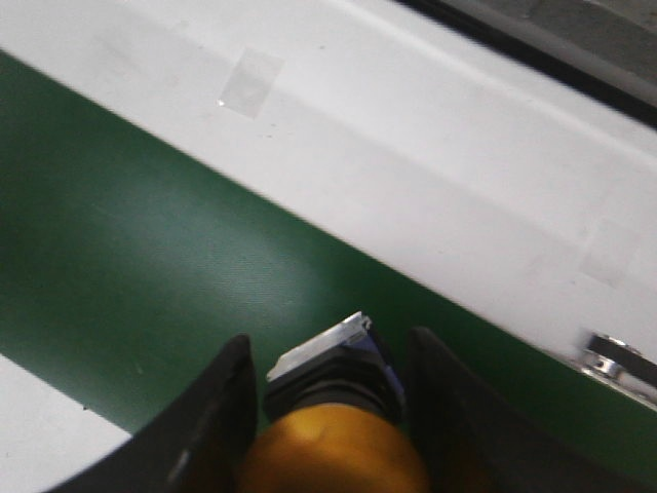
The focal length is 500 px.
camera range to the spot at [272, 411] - 11 cm
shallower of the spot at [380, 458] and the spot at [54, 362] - the spot at [380, 458]
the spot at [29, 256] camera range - 29 cm
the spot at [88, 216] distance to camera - 29 cm
